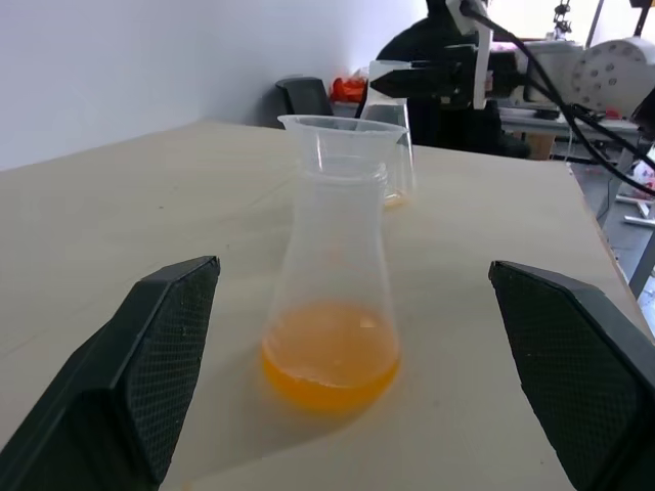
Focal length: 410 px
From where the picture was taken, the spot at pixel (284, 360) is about 238 mm away.
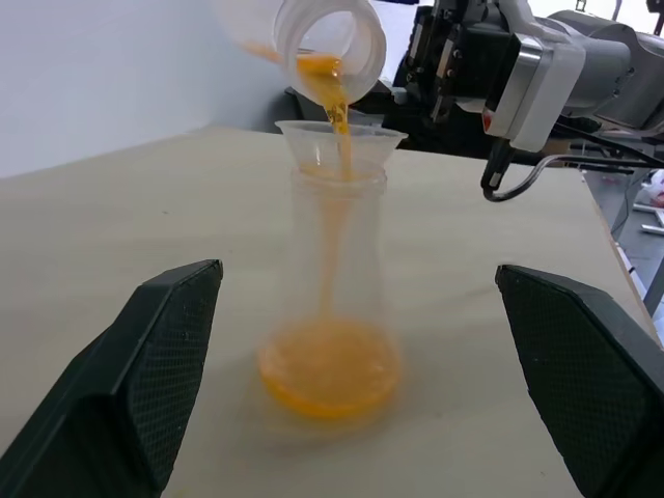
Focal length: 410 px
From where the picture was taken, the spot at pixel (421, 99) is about 239 mm away.
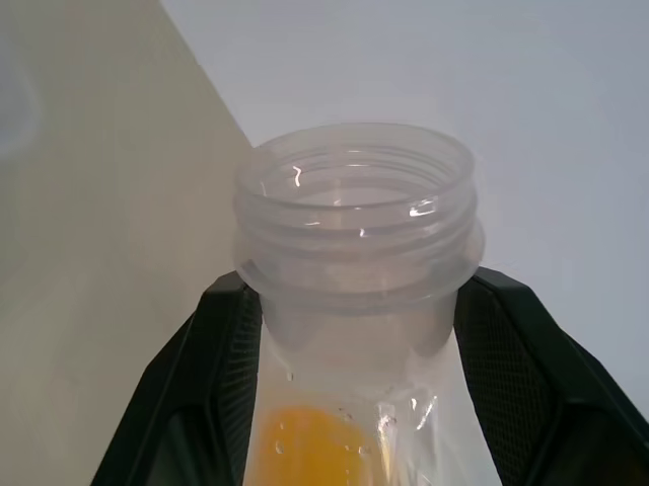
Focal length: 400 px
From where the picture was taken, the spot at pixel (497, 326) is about 71 mm away.
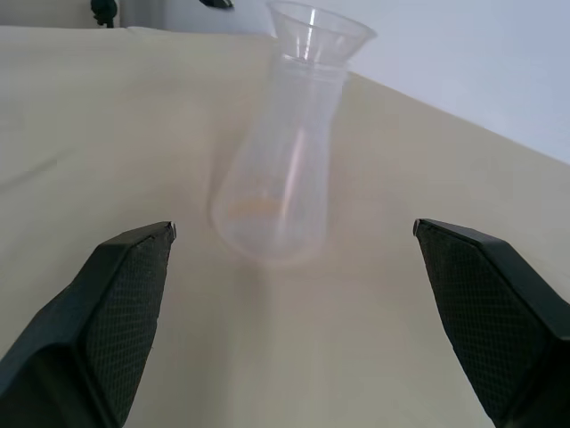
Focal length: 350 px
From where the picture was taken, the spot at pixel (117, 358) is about 65 mm away.
